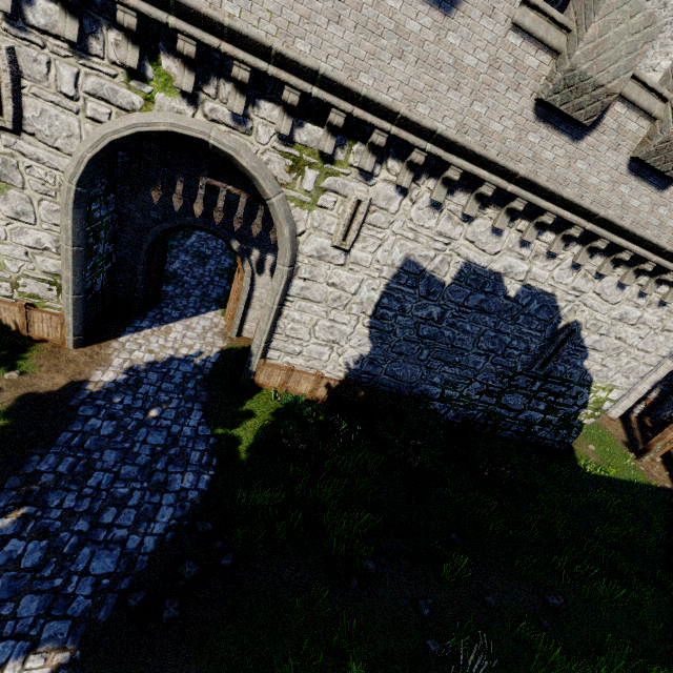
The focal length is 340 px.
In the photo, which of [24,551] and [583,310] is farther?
[583,310]

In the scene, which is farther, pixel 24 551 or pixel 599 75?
pixel 599 75

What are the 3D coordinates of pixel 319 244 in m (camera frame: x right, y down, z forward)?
(-0.46, -2.42, 8.86)

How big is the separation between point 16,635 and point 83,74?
9.61 metres

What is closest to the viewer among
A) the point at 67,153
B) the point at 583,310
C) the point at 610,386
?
the point at 67,153

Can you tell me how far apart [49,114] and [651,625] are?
18.5 meters

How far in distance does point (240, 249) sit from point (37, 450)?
23.8ft

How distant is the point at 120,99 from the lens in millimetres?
6797

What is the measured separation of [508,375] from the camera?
12312 millimetres

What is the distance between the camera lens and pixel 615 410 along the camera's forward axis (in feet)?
65.4

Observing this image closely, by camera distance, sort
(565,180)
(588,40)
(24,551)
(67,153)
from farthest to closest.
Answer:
(565,180), (67,153), (588,40), (24,551)

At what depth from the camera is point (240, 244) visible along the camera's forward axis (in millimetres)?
10992

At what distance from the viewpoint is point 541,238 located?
9.48 meters

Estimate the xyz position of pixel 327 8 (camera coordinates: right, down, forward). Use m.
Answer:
(-0.16, -5.87, 6.03)

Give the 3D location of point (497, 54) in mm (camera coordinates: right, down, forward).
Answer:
(3204, -5605, 6680)

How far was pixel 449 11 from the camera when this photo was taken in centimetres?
622

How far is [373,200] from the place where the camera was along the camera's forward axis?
27.6 ft

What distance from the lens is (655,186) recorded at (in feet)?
27.9

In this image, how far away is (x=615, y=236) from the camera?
30.5ft

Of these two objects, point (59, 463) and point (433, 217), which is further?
point (433, 217)

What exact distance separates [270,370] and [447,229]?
668 cm

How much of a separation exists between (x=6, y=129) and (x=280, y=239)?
5.79 meters

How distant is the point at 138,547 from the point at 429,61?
35.8ft
